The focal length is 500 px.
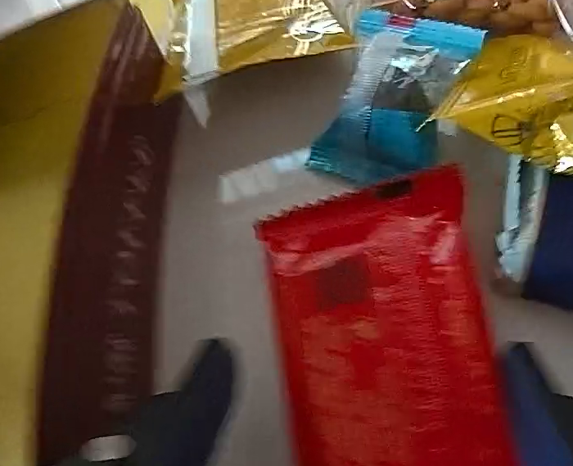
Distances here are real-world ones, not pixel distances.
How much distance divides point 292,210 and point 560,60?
9.5 cm

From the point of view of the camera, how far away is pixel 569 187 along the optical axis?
12.1cm

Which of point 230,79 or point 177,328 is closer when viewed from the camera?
point 177,328

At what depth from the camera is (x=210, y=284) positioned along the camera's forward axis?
15.8cm

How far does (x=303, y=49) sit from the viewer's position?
169mm

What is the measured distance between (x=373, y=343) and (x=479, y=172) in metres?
0.069

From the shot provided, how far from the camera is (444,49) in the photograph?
0.146 m

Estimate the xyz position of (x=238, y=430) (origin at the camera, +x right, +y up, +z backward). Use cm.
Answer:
(-1.5, -5.5, -13.3)

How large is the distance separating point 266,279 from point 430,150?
0.065m

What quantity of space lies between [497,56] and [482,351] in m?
0.096

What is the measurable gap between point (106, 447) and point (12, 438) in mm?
103

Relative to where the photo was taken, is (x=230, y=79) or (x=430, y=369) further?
(x=230, y=79)

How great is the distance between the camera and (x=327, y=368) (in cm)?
12.2

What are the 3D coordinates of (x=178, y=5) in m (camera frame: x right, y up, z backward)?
(-0.052, 0.101, -0.207)

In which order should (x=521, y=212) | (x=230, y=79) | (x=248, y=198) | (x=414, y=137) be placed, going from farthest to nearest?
(x=230, y=79) → (x=248, y=198) → (x=414, y=137) → (x=521, y=212)

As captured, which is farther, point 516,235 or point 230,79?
point 230,79

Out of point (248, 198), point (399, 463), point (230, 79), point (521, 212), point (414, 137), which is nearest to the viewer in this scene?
point (399, 463)

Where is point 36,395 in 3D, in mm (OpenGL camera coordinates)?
(-58, -37, -101)

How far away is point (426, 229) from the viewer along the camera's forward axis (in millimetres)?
130

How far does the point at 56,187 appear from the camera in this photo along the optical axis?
19.9 centimetres

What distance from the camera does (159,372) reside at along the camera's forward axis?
149 millimetres

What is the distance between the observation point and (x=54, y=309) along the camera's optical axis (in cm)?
11.2

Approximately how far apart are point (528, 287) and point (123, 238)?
4.59 inches
